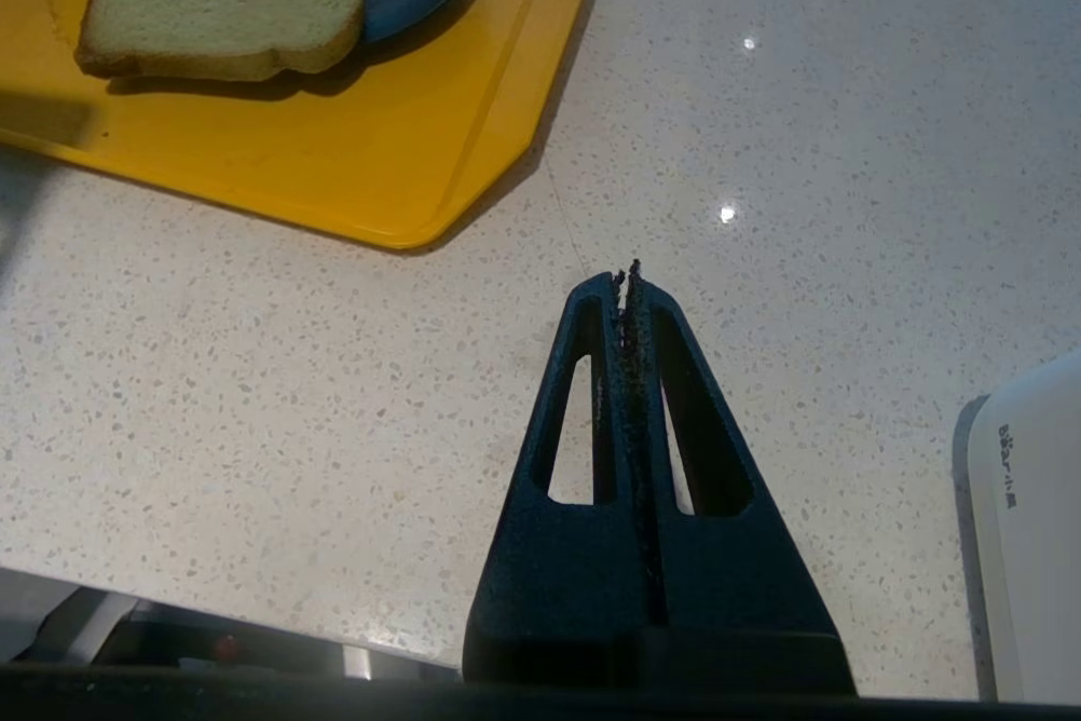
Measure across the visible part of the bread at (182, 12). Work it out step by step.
True size ≈ 13.1 cm
Opposite edges: (85, 12), (361, 12)
Apparent size = 361 - 85 = 276 px
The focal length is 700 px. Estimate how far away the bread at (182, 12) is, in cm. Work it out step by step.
Depth = focal length · true size / apparent size = 700 · 13.1 / 276 = 33.2 cm
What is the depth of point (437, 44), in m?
0.393
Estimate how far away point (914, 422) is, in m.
0.319
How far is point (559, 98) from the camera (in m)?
0.372
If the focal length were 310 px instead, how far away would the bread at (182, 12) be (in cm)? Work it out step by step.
Depth = focal length · true size / apparent size = 310 · 13.1 / 276 = 14.7 cm
